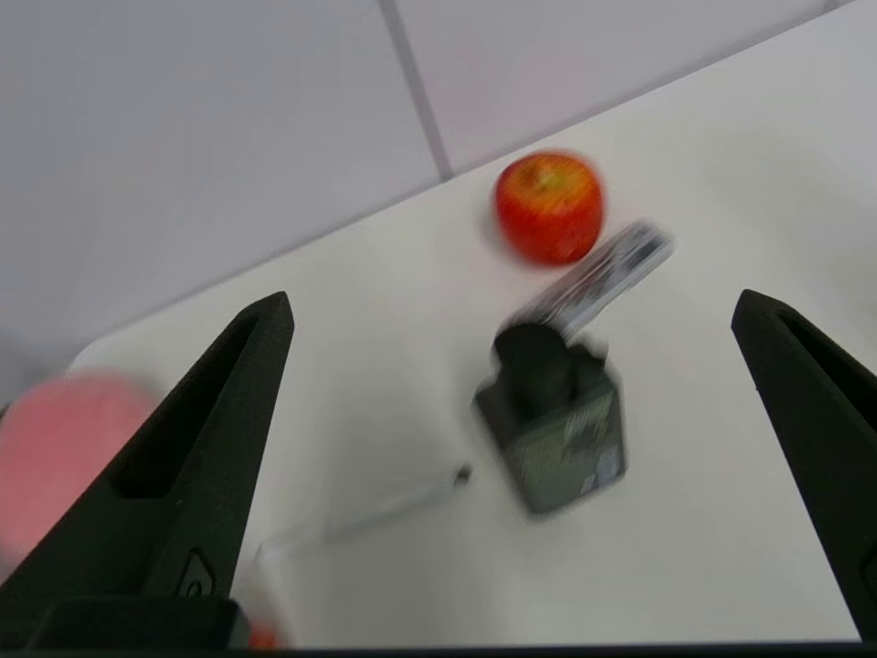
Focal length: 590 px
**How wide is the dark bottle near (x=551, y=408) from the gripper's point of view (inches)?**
2.3 in

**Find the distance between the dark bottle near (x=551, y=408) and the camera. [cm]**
26.0 cm

